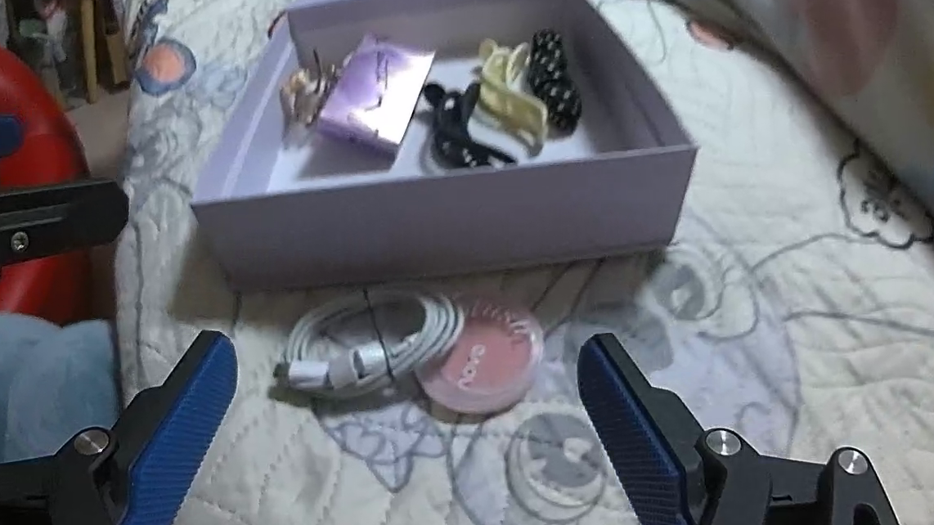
With only the camera's flash as light, would the purple card pack receive more flash light than the round pink compact? no
Would the round pink compact lead if the round pink compact and the purple card pack got reeled in toward the camera together? yes
